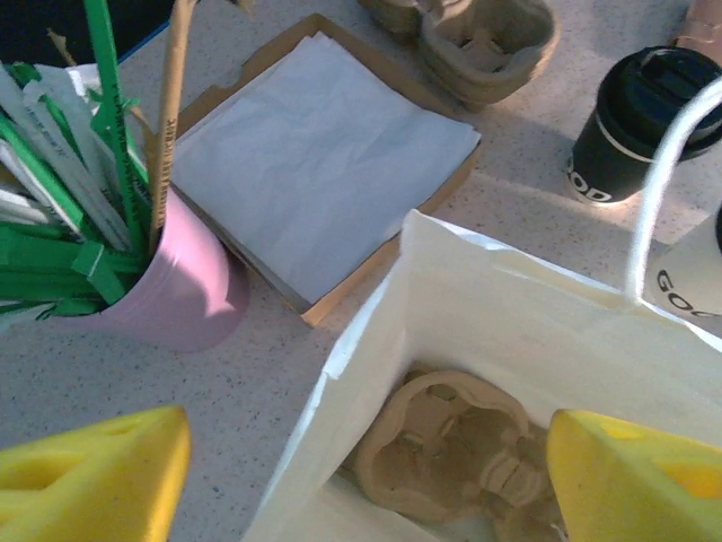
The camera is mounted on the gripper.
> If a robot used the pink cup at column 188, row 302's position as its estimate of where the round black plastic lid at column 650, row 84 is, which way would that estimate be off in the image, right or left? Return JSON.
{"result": "left"}
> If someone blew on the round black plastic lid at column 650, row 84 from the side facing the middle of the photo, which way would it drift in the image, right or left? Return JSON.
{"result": "right"}
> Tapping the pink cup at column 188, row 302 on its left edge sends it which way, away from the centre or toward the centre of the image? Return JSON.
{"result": "toward the centre"}
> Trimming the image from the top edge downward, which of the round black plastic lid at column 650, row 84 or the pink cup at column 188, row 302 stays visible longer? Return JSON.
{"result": "the pink cup"}
